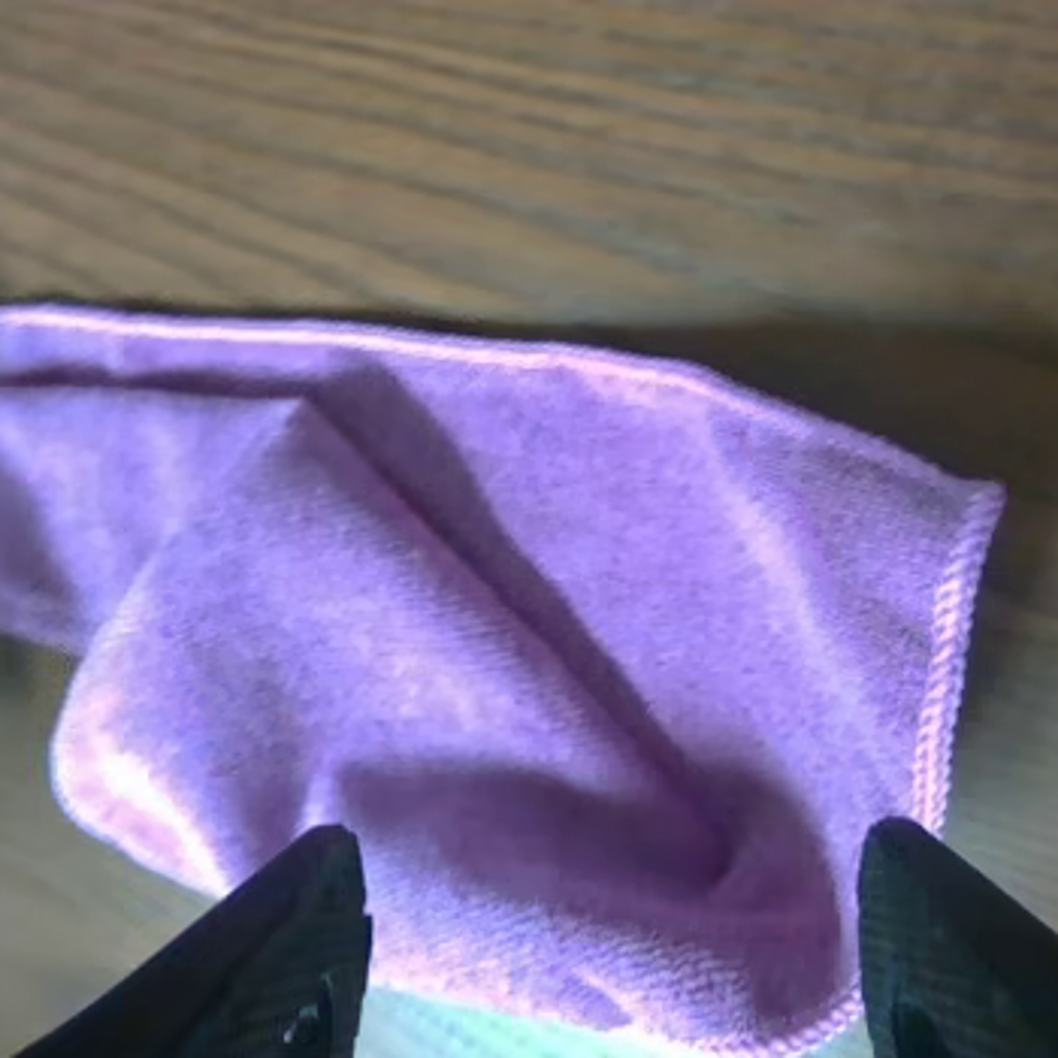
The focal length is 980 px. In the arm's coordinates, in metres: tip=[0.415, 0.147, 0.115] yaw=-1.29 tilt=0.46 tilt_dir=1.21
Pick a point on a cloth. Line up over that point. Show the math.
Cloth: pixel (457, 681)
Spot straight below the gripper: (806, 631)
Gap right in the picture: about -0.076 m
Gap up in the picture: about -0.018 m
Picture right, in the arm's axes = (cos(yaw), sin(yaw)) = (cos(-1.29), sin(-1.29)) = (0.277, -0.961)
Picture up, in the arm's axes = (-sin(yaw), cos(yaw)) = (0.961, 0.277)
Move = gap right * picture right + gap up * picture up = -0.076 * (0.277, -0.961) + (-0.018) * (0.961, 0.277) = (-0.038, 0.068) m
Goal = tip + move = (0.415, 0.147) + (-0.038, 0.068) = (0.377, 0.215) m
Length of the move = sqrt((-0.038)^2 + 0.068^2) = 0.078 m
Lined up before moving (within 0.02 m)? 0.078 >= 0.02, so no
